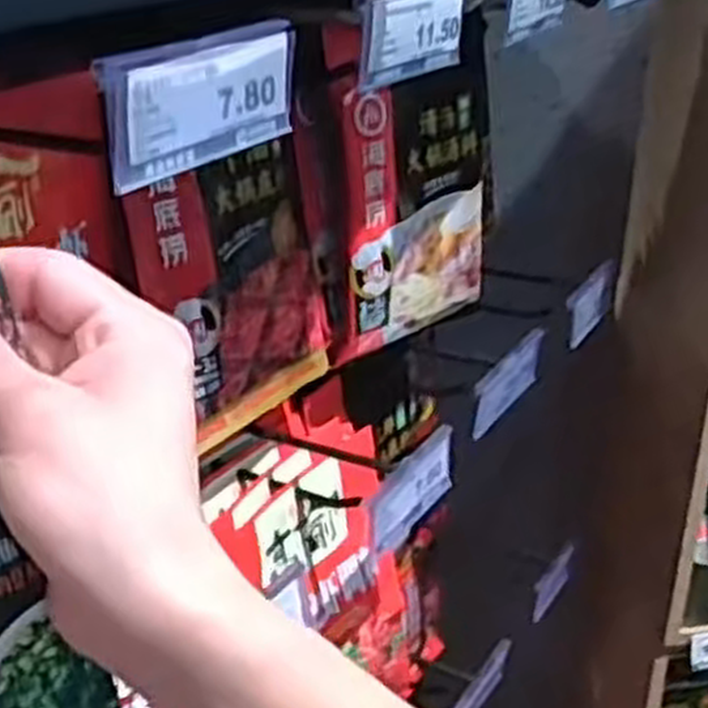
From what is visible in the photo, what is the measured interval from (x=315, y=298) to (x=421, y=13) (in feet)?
0.804

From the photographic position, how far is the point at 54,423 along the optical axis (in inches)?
10.86

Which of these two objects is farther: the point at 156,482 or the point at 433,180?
the point at 433,180

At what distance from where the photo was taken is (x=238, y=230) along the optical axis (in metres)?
0.616

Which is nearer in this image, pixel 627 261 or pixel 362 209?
pixel 362 209

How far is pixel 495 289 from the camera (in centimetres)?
139.3

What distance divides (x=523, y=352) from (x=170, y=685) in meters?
0.512

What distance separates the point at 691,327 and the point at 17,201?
1.901 ft

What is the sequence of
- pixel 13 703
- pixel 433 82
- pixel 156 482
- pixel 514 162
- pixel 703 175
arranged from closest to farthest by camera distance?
pixel 156 482 < pixel 13 703 < pixel 433 82 < pixel 703 175 < pixel 514 162

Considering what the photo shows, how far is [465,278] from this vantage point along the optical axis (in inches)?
31.04

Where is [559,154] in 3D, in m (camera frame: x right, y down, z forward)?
(0.257, -0.249, 1.256)

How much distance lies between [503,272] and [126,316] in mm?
1118

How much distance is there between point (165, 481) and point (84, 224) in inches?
11.72

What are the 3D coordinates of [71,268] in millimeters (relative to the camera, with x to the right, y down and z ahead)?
(-84, -26, 311)

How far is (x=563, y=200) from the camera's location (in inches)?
49.72

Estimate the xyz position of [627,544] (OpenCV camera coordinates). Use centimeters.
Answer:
(27.7, 19.2, 101.3)

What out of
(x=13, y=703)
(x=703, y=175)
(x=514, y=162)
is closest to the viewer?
(x=13, y=703)

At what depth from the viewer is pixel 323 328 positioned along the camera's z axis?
28.05 inches

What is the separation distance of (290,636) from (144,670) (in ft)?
0.132

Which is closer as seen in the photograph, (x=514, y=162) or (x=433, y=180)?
(x=433, y=180)

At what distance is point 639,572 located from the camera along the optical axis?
99.5cm

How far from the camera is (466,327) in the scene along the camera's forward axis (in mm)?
1204

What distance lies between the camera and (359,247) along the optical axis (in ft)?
2.295
